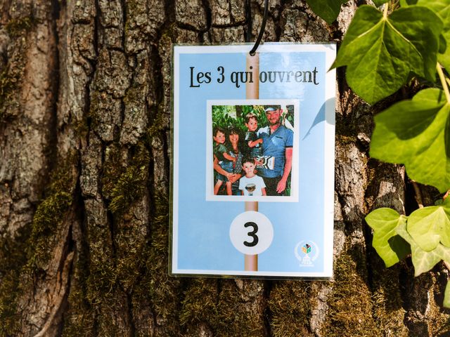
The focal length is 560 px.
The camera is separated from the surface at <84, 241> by 54 cm.
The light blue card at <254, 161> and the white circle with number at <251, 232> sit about 7 cm from each other.
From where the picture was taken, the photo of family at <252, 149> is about 52 cm away.
